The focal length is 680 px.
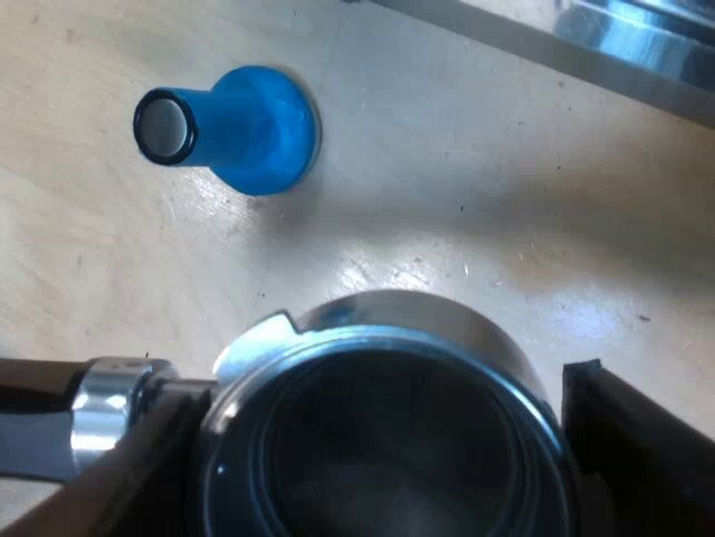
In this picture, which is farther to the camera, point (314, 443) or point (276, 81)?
point (276, 81)

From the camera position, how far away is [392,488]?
0.413 ft

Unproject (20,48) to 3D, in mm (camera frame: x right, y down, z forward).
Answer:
(-163, -109, 323)

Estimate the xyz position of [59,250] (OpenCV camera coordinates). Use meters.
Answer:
(-0.150, -0.015, 0.335)

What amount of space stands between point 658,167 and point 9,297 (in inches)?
12.13

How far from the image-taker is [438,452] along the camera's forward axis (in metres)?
0.124

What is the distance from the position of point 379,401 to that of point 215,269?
19.8 centimetres

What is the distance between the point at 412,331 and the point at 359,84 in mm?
190

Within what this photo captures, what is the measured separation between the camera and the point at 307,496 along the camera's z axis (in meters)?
0.125

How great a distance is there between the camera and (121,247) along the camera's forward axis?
32.2 cm

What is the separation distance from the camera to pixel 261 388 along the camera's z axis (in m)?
0.103

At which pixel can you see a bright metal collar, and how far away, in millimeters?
[106,412], 138 millimeters

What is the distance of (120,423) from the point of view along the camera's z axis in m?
0.136

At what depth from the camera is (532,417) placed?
10.1cm

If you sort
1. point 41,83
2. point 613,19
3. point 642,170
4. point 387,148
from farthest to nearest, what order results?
point 41,83, point 387,148, point 642,170, point 613,19

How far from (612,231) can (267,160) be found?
5.18 inches

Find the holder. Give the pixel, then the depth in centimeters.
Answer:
(379, 370), 12.3 centimeters

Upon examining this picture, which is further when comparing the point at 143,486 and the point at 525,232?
the point at 525,232

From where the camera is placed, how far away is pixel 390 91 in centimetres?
26.5
